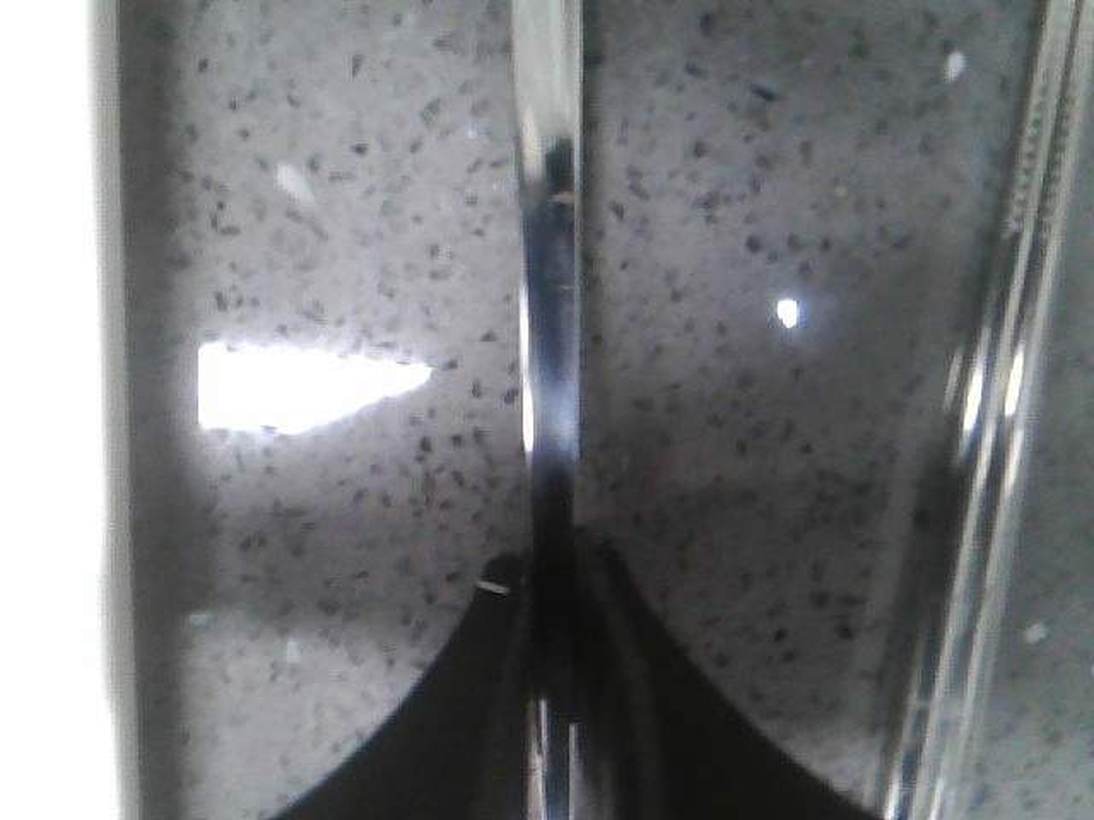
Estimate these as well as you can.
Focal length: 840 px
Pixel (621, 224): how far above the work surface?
approx. 0.000 m
